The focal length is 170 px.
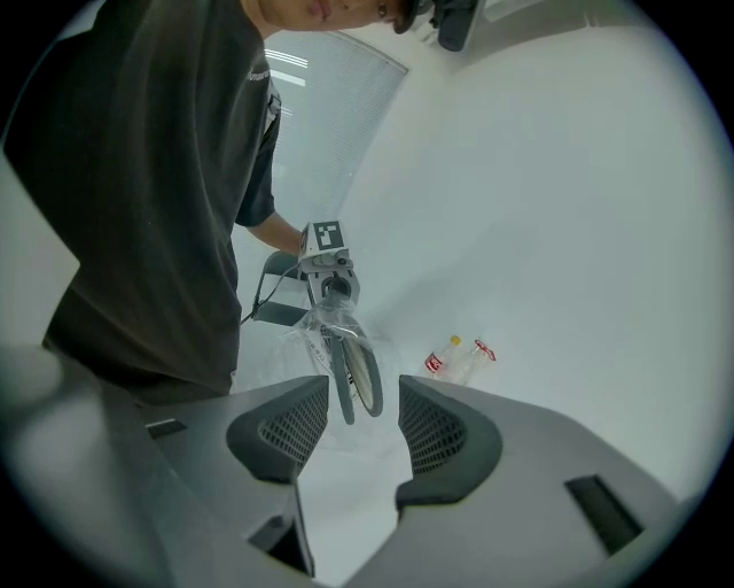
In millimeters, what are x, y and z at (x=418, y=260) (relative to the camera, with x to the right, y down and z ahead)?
(200, -121, 650)

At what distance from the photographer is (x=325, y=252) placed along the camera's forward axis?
295 mm

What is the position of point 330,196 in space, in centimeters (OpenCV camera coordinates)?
(-24.1, -64.7, 109.1)

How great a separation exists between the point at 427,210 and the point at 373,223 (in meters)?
0.349

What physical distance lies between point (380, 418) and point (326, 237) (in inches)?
18.15

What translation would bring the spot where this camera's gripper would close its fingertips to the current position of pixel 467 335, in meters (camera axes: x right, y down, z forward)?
(0.298, 0.074, 0.344)

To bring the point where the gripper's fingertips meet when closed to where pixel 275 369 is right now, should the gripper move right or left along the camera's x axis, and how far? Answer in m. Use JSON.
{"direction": "left", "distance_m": 0.225}

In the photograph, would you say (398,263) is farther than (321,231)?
Yes

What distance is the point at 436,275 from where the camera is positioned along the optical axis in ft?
1.907

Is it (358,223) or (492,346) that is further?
(358,223)

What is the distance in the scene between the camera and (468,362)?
1.321 feet

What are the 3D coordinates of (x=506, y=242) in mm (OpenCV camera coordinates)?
(388, -135, 396)

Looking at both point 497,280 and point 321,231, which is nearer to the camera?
point 321,231

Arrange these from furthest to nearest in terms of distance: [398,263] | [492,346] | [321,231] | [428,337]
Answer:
1. [398,263]
2. [428,337]
3. [492,346]
4. [321,231]

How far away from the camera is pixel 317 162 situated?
96.2 centimetres

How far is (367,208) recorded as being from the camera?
3.205ft

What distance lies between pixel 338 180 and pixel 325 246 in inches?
39.93

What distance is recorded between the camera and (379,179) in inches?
36.07

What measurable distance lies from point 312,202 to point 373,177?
437 millimetres

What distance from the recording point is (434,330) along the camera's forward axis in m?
0.556

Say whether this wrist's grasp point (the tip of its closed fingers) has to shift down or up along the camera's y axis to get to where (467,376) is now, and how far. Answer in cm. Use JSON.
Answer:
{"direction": "down", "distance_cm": 17.5}

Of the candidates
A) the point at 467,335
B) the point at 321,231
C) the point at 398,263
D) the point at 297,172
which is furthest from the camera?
the point at 297,172

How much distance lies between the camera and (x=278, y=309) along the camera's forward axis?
1.087 meters

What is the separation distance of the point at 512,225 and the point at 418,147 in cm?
63.2

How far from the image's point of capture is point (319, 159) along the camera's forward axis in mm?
955

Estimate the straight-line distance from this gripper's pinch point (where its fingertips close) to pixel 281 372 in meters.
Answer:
0.386

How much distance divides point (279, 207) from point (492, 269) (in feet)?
4.044
